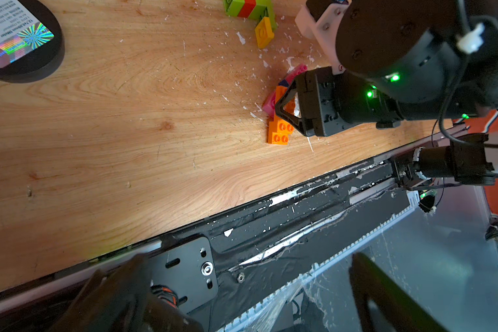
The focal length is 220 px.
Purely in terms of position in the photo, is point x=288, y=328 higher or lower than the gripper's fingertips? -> Lower.
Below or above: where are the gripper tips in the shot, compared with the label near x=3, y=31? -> Below.
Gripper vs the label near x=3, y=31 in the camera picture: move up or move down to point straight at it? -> Up.
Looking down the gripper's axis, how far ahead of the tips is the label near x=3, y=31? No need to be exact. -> Approximately 6 inches.
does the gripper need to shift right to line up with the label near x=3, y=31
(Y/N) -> N.
